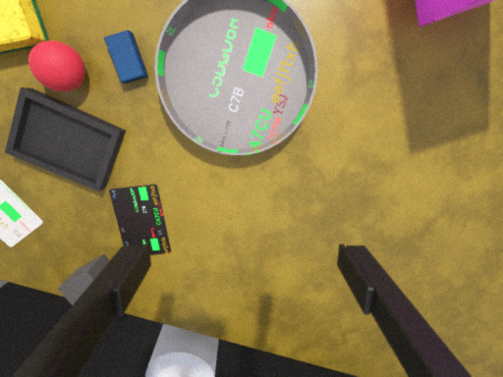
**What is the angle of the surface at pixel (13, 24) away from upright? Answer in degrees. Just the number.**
90

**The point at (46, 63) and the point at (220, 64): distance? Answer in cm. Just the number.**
14.8

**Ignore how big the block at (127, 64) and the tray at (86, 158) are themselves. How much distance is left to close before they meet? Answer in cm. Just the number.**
4.4

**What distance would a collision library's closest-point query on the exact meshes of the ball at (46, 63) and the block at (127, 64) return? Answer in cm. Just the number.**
2.6

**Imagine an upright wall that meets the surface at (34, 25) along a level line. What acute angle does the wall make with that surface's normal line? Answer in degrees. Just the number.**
89

